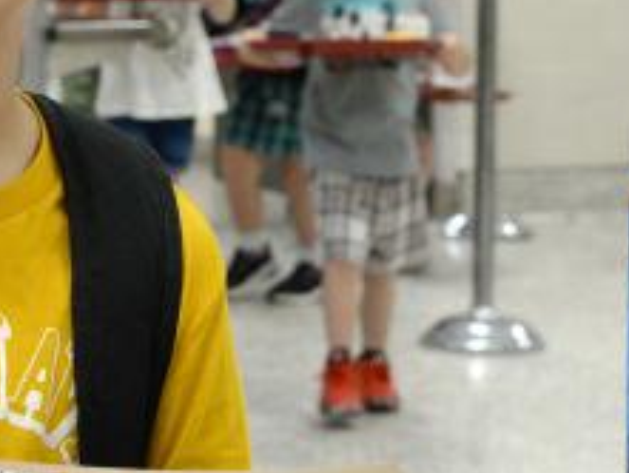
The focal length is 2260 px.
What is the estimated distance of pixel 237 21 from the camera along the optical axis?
606 cm

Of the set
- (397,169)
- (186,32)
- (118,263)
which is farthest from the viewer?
(186,32)

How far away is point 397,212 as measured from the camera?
452cm

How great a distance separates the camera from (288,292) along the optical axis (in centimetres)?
580

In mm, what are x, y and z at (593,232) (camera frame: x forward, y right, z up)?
(7158, 878, 14)

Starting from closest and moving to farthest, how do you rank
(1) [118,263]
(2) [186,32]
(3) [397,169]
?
(1) [118,263]
(3) [397,169]
(2) [186,32]

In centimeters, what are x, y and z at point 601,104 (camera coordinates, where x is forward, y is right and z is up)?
(776, 98, 45)

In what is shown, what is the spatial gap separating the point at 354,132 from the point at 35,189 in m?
3.16

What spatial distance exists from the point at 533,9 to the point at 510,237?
3.35 ft

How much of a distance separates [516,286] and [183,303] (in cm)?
475

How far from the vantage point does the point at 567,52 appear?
7661mm

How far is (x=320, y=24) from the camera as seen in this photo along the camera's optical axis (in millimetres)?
4631

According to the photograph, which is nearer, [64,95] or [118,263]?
[118,263]

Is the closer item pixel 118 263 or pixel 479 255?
pixel 118 263

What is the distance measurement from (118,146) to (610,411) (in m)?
3.23

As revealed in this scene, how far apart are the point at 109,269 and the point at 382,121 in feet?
10.5

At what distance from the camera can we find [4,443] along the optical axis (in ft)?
4.22

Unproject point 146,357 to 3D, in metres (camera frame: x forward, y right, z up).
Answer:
(1.33, -0.10, -0.07)

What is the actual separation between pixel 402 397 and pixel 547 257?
6.62 feet

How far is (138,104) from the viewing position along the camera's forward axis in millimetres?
5556

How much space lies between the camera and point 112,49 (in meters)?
4.85

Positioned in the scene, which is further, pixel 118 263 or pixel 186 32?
pixel 186 32

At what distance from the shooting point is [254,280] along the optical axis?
5864 millimetres
